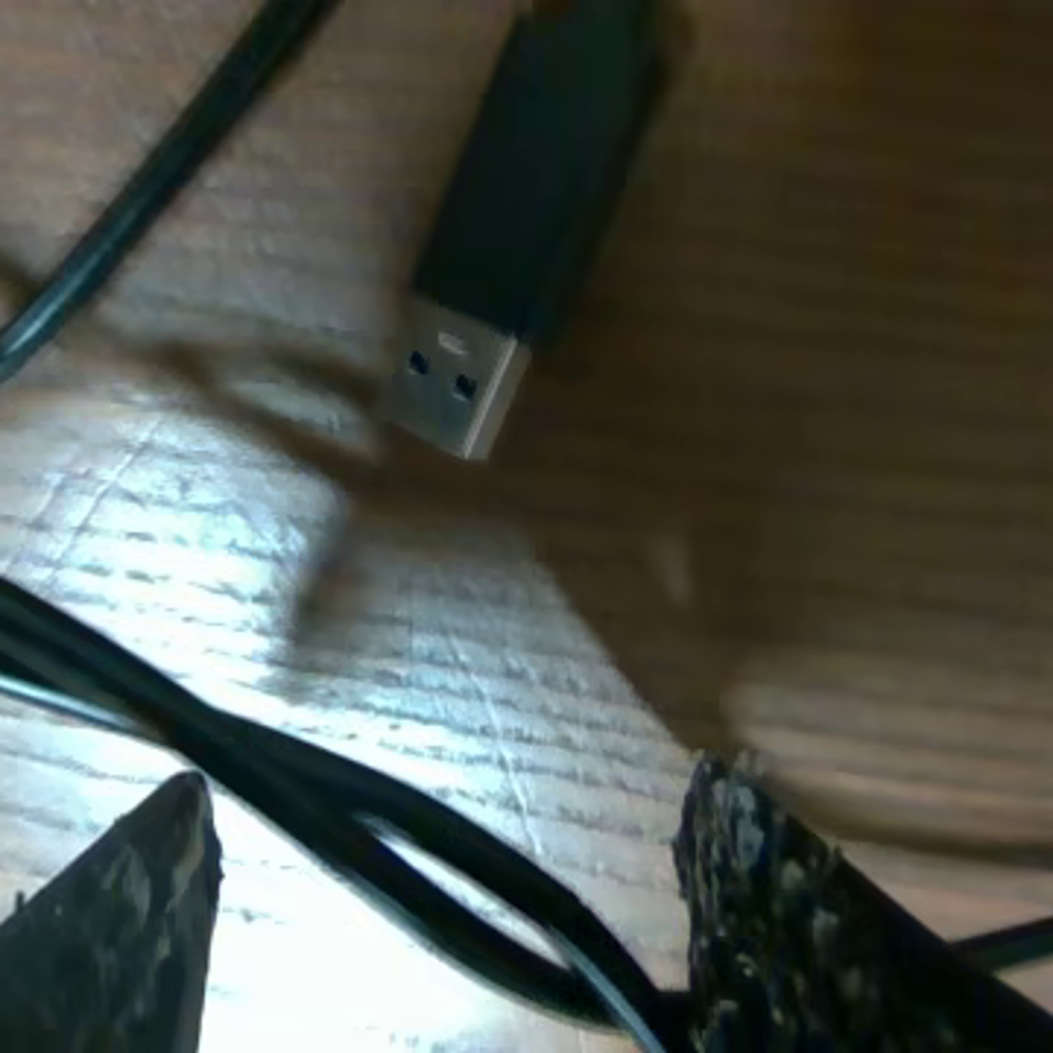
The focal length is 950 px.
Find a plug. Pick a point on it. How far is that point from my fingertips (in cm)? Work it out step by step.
Where the fingertips would meet: at (428, 870), depth ≈ 9.5 cm
Plug: at (571, 92), depth ≈ 9.0 cm
Forward = object depth - fingertip depth = 9.0 - 9.5 = -0.5 cm
Right of the fingertips ≈ 1.4 cm
Down from the fingertips ≈ -7.6 cm
Distance = sqrt(forward^2 + right^2 + down^2) = sqrt((-0.5)^2 + 1.4^2 + (-7.6)^2) = 7.7 cm
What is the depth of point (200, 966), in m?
0.083
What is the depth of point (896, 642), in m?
0.105
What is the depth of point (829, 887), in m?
0.068
